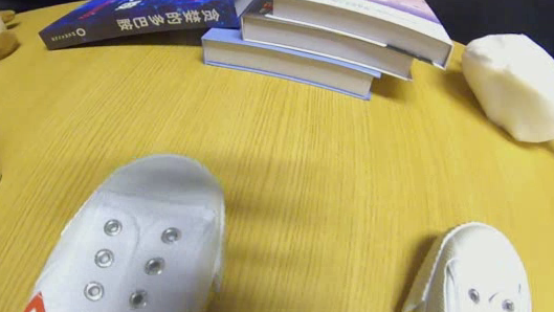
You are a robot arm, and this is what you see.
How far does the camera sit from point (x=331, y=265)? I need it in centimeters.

19.6 centimeters

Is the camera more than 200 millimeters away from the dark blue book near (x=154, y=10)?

Yes

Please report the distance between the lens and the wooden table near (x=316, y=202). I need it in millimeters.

230 millimeters

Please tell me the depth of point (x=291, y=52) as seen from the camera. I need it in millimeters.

310 millimeters

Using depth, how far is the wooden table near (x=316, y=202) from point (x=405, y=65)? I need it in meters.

0.180 meters

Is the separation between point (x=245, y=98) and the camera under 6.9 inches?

No

